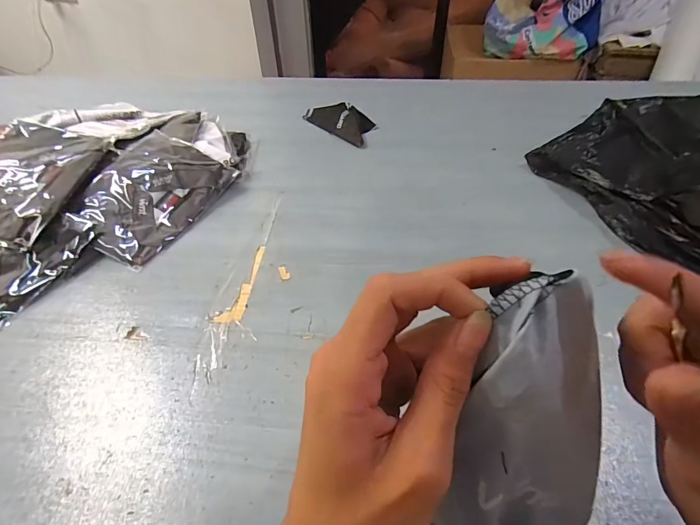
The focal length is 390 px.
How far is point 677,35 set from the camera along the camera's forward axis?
1742 millimetres

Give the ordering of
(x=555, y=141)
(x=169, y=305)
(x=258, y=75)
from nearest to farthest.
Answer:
(x=169, y=305) < (x=555, y=141) < (x=258, y=75)

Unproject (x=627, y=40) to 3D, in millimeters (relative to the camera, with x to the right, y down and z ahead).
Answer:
(1326, -1062, 1859)

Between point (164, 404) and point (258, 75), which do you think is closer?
point (164, 404)

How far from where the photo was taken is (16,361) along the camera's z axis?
48.4 cm

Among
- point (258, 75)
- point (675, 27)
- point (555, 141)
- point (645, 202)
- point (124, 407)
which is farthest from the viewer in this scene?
point (675, 27)

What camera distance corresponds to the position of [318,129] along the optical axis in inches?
36.22

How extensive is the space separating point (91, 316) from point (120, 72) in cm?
157.6

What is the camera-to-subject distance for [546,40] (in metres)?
1.835

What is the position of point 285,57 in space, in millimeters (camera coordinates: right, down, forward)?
(-437, -1380, 2620)

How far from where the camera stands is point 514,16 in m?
1.876

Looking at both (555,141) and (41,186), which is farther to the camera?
(555,141)

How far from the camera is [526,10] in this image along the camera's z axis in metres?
1.835

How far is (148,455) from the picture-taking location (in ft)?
1.338

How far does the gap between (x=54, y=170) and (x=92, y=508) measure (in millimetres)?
558

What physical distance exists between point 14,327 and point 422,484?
0.627 metres

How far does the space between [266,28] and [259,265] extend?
1.405 metres

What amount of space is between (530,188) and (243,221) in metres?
0.530

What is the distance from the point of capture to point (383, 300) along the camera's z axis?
138 mm

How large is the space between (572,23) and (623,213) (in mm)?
1694

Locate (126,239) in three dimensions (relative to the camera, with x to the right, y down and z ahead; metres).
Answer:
(-0.361, -0.038, 0.629)

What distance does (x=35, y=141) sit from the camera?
28.37 inches
